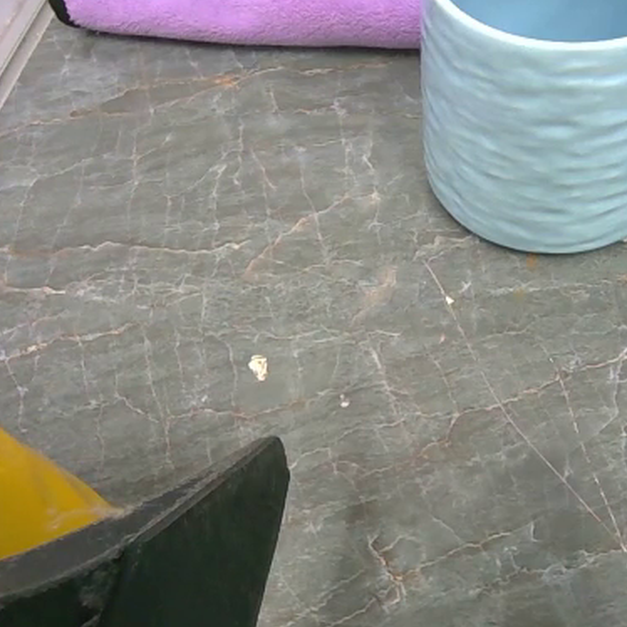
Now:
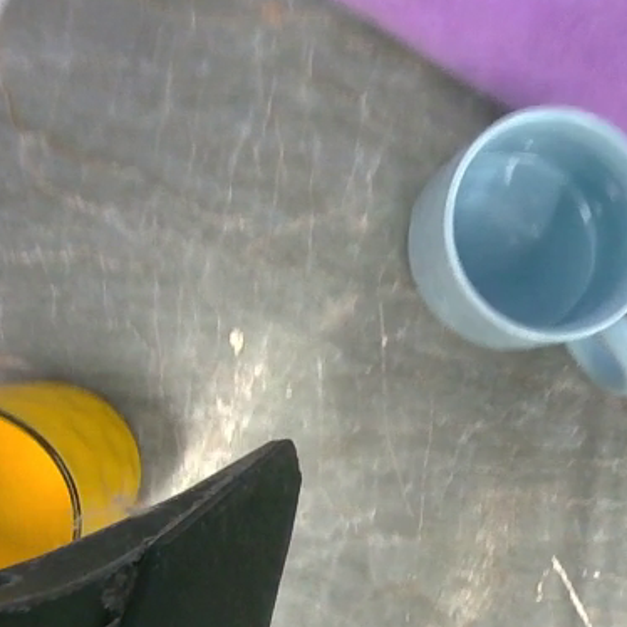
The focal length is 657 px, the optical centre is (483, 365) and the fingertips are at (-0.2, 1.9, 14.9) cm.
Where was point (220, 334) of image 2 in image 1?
[236, 366]
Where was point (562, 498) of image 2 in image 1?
out of view
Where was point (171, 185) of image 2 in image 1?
[150, 241]
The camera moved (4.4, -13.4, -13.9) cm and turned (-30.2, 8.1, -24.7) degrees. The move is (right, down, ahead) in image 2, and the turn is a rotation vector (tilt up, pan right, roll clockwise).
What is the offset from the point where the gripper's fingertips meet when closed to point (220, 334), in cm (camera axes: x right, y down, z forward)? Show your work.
Match in image 1: (236, 366)
Lens distortion: small
With the camera's turn undone = (236, 366) rotated by (30.2, -8.1, 24.7) degrees = (174, -191)
Shift in y = -191 - 334 = -525 px
Pixels from centre = -191 - 365 = -556 px
Depth = (focal length × move down - pixels from centre × move ahead) / shift = (657 × (-13.4) - (-556) × (-13.9)) / (-525) = (-8803.8 - 7728.4) / (-525) = -16532.2 / (-525) = 31.5 cm
Right of the camera = (x - centre x) × depth / focal length = (220 - 483) × 31.5 / 657 = -12.6 cm
Down from the camera = (y - centre y) × depth / focal length = (334 - 365) × 31.5 / 657 = -1.5 cm
Offset = (right, down, depth) - fingertips = (-12.6, -1.5, 31.5) - (-0.2, 1.9, 14.9) = (-12.4, -3.4, 16.6) cm
Between the fingers? no
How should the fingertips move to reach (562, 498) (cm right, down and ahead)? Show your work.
Match in image 1: out of view, so can't triangulate
Estimated depth ≈ 35.6 cm
Right of the camera = (x - centre x) × depth / focal length = (562 - 483) × 35.6 / 657 = 4.3 cm
Down from the camera = (y - centre y) × depth / focal length = (498 - 365) × 35.6 / 657 = 7.2 cm
Offset = (right, down, depth) - fingertips = (4.3, 7.2, 35.6) - (-0.2, 1.9, 14.9) = (4.5, 5.3, 20.7) cm
Between the fingers? no
